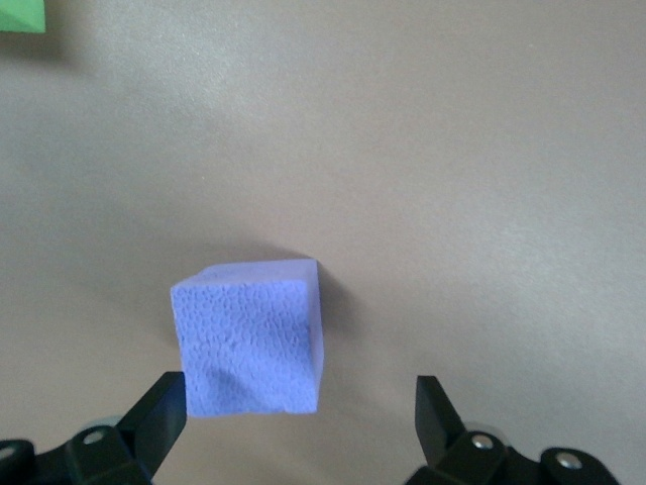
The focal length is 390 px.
sensor-to-spot at pixel (329, 126) distance (cm)	20.9
distance camera to the purple foam cube near (250, 336) (cm)	16.0
the spot at pixel (545, 184) → the purple foam cube near (250, 336) length (cm)	17.2
camera depth of the spot at pixel (172, 119) (cm)	21.1
camera depth of the spot at pixel (500, 149) (cm)	20.8
distance camera to the spot at pixel (507, 258) (cm)	21.5
direct distance the spot at pixel (507, 258)–the spot at pixel (172, 119) (cm)	19.8
depth at the spot at pixel (215, 273) (cm)	19.0
